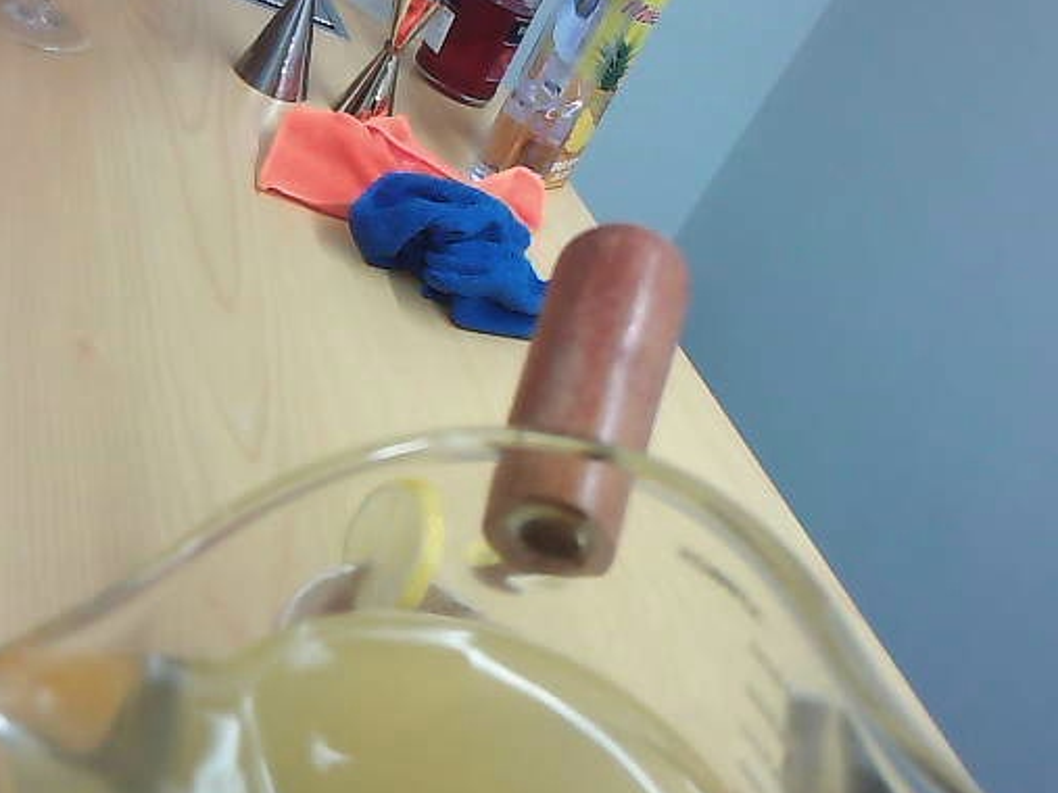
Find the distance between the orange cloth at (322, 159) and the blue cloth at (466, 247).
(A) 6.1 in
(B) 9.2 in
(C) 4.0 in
A
